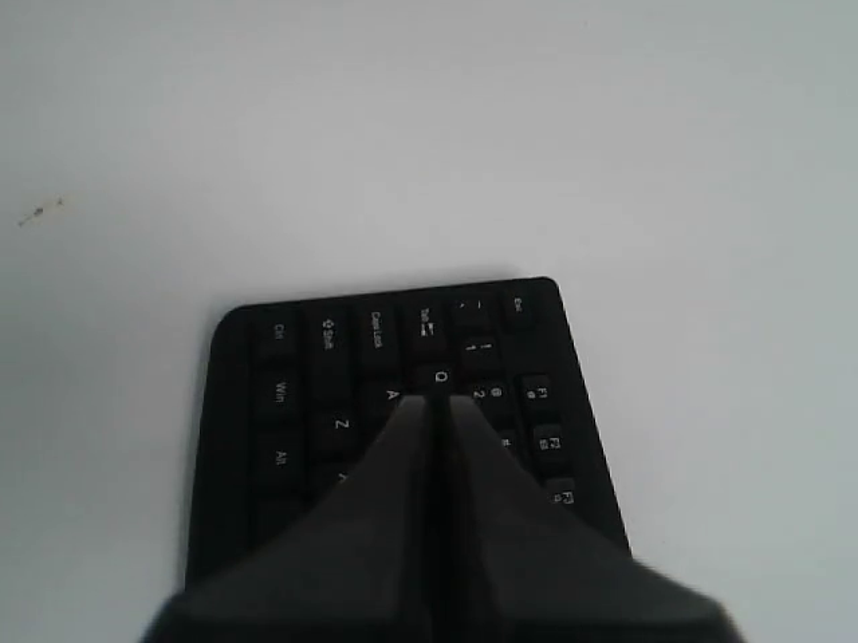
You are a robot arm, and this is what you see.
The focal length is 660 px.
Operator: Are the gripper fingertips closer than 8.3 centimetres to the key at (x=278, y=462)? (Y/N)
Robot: N.
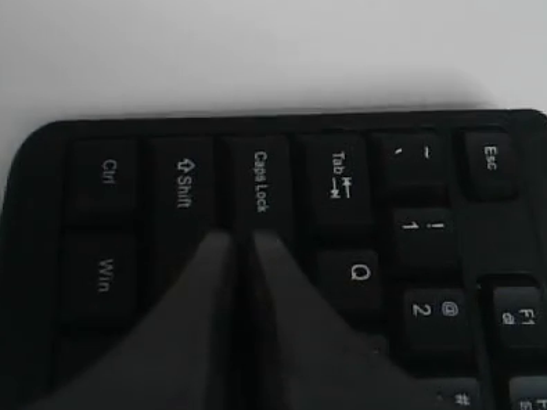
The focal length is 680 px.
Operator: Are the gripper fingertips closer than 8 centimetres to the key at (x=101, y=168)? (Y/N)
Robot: Y.
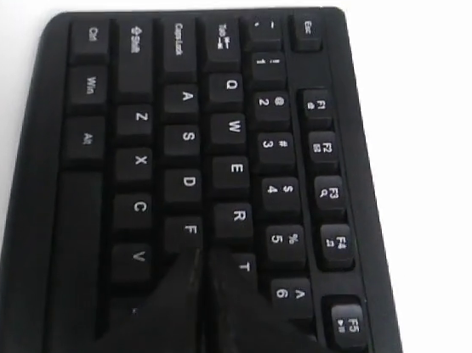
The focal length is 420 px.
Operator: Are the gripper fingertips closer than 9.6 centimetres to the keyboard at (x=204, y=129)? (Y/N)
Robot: Y.
